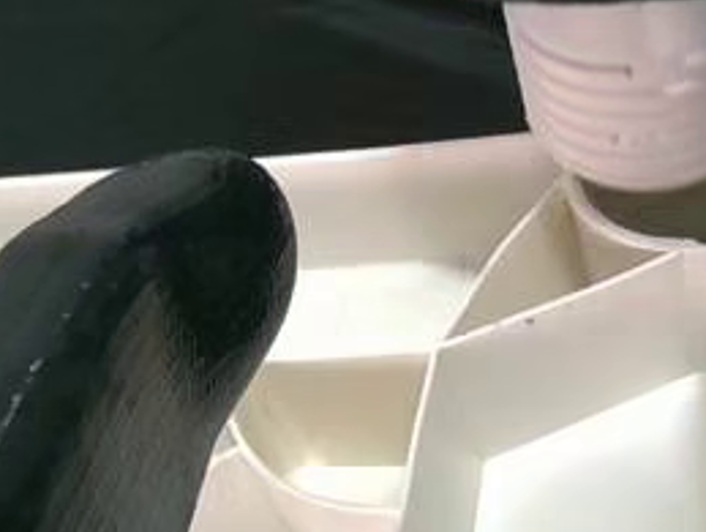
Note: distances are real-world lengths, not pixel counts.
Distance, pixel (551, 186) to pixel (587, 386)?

39mm

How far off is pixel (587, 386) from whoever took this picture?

185mm

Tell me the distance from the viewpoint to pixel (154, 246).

78mm

